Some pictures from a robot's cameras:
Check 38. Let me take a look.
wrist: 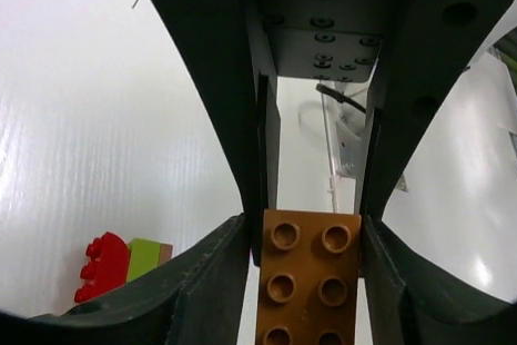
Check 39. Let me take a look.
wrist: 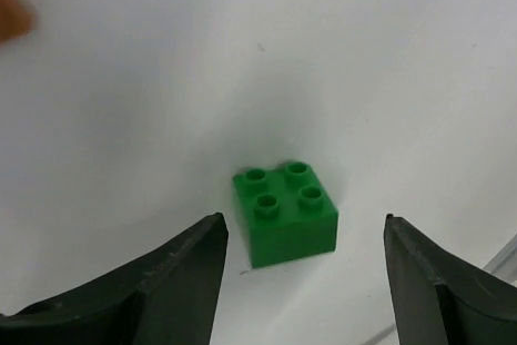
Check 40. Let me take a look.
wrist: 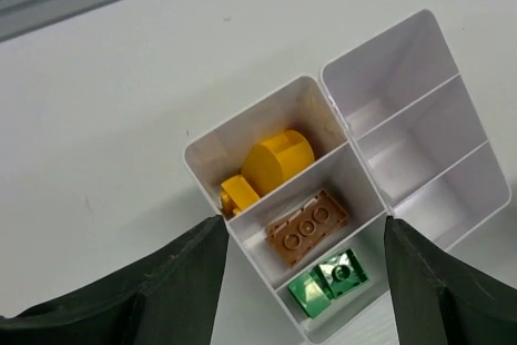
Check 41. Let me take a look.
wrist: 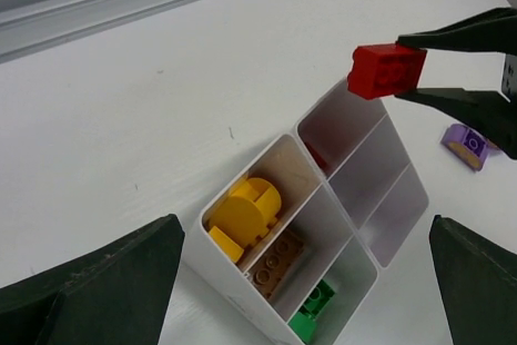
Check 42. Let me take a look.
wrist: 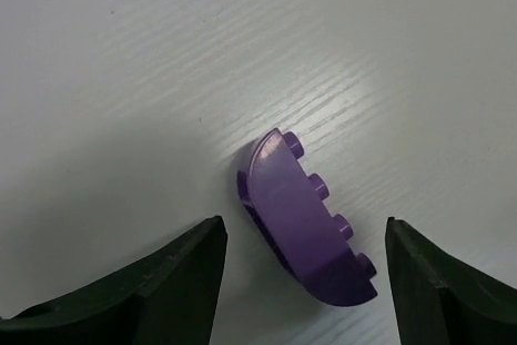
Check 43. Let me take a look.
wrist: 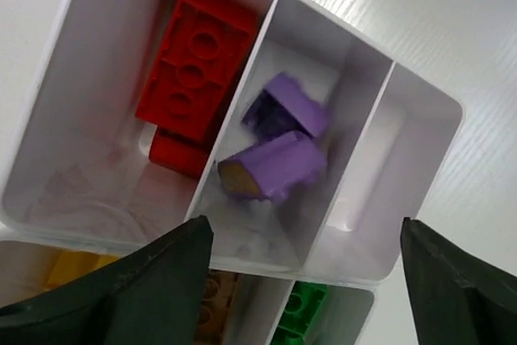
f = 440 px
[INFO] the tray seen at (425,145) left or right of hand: Right
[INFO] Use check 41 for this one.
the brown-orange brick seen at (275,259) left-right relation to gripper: Left
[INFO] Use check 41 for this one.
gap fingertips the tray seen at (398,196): 29.9cm
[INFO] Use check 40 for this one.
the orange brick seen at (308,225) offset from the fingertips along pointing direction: 11.5cm
